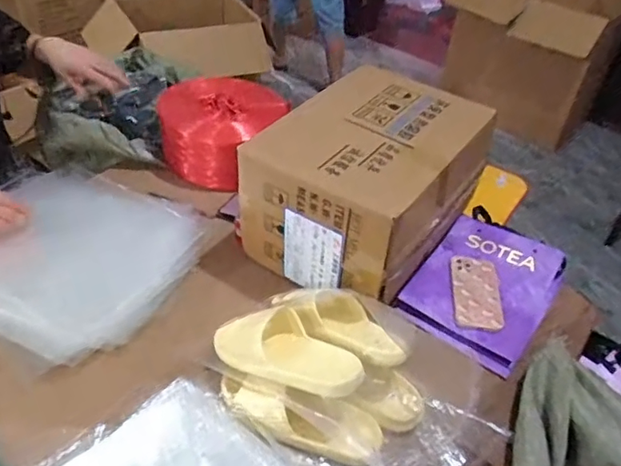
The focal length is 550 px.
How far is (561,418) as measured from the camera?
0.731m

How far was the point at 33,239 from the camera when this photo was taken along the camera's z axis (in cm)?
91.8

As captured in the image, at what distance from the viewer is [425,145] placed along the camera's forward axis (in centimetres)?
85.9

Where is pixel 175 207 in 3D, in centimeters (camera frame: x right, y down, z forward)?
(-24.2, -4.5, 100.2)

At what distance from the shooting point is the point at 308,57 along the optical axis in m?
2.429

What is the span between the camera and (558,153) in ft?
6.298

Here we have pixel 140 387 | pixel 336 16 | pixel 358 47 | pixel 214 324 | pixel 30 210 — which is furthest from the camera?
pixel 358 47

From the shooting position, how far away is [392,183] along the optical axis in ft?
2.603

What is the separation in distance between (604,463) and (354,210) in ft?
1.476

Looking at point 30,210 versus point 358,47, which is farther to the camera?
point 358,47

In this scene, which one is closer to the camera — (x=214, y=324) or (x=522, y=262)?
(x=214, y=324)

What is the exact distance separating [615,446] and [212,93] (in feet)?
3.030

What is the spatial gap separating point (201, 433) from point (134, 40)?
138.8cm

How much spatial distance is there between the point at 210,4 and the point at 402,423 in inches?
64.09

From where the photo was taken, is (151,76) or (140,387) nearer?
(140,387)

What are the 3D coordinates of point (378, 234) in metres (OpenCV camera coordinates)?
(0.093, 0.002, 0.764)

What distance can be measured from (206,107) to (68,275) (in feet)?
1.389

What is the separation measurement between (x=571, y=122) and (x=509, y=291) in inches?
45.17

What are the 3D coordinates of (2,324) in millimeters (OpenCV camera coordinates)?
(-450, 134, 820)

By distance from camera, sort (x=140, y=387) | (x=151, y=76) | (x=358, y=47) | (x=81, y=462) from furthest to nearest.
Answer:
(x=358, y=47)
(x=151, y=76)
(x=140, y=387)
(x=81, y=462)

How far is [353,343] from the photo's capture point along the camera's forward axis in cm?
76.3

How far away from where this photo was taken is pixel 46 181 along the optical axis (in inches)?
40.87

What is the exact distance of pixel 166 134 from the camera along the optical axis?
1.103 metres
